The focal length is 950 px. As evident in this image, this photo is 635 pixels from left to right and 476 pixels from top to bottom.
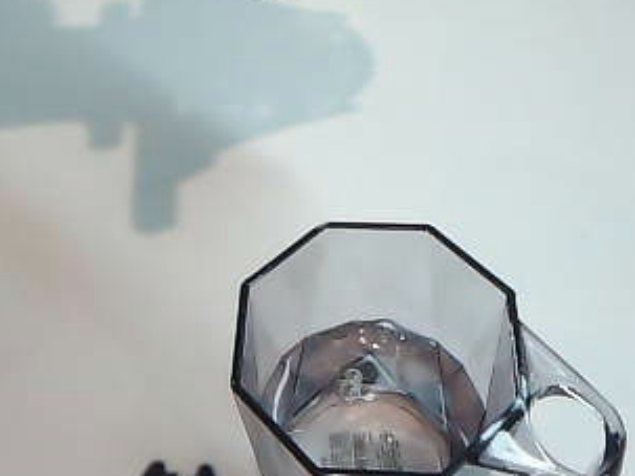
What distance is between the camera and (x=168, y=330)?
384 mm

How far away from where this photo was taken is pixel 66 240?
0.409 meters

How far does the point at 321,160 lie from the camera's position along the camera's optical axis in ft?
1.427

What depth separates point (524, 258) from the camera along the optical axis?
0.404 m

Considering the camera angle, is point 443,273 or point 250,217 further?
point 250,217

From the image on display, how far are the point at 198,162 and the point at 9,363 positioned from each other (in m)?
0.121

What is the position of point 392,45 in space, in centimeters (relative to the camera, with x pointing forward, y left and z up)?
(48.0, -3.9, 9.8)

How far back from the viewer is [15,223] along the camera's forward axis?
1.358ft

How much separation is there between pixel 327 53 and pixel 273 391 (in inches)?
8.43

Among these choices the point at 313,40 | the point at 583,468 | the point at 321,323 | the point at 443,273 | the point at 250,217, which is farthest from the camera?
the point at 313,40

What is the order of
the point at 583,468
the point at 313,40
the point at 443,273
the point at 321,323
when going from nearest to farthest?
1. the point at 443,273
2. the point at 321,323
3. the point at 583,468
4. the point at 313,40

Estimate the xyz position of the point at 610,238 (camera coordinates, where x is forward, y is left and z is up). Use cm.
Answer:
(41.0, -12.3, 0.1)

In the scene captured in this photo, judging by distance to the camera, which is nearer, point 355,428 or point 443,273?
point 443,273

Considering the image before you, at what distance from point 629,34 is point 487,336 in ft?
0.837

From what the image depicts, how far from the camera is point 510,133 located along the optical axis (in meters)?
0.444

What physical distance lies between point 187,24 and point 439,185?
0.535ft

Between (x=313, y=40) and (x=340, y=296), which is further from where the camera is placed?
(x=313, y=40)

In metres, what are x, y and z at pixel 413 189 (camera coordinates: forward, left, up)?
(0.425, -0.043, 0.021)

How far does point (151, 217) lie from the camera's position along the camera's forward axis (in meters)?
0.417

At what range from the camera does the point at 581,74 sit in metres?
0.467

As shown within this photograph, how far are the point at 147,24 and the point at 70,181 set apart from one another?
4.26 inches

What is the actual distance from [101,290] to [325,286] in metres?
0.127

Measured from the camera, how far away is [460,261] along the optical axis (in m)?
0.284
